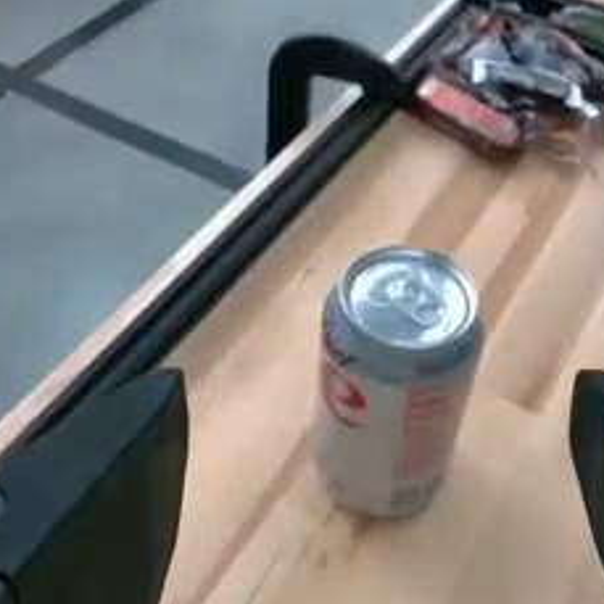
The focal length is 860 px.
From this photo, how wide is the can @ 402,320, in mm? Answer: Approximately 59mm.
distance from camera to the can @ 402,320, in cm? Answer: Maybe 33cm.
